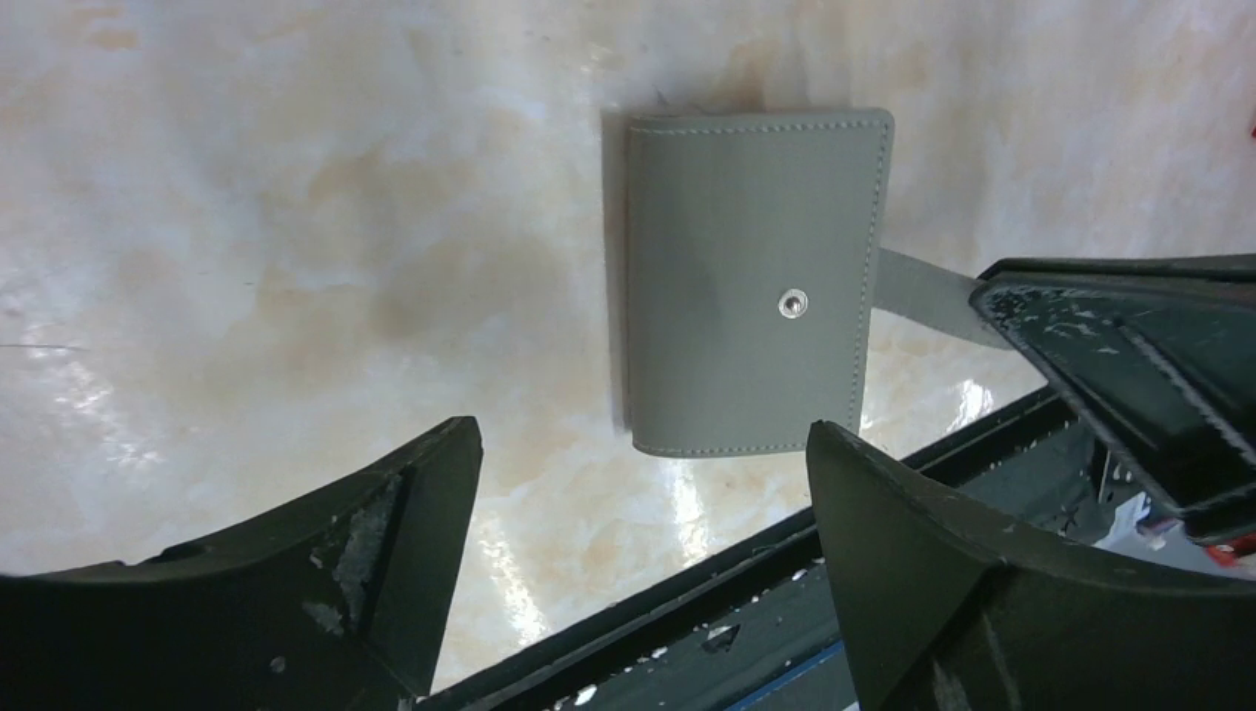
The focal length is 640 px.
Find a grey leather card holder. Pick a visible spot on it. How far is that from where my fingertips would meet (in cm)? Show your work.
Where the fingertips would meet: pixel (638, 439), depth ≈ 14.9 cm
Grey leather card holder: pixel (756, 188), depth ≈ 17.5 cm
Forward = object depth − fingertip depth = 17.5 − 14.9 = 2.6 cm
Right of the fingertips ≈ 3.2 cm
Down from the fingertips ≈ -6.5 cm
Total distance = √(forward² + right² + down²) = √(2.6² + 3.2² + (-6.5)²) = 7.7 cm
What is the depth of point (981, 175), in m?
0.24
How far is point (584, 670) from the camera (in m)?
0.26
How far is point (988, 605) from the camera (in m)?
0.07
